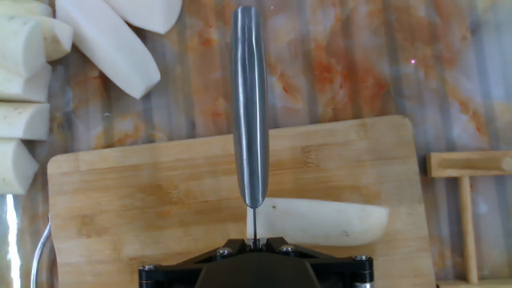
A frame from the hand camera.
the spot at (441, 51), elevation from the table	0.00 meters
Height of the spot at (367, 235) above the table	0.03 meters
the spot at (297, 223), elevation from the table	0.05 meters
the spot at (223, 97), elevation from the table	0.00 meters
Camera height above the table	0.34 meters
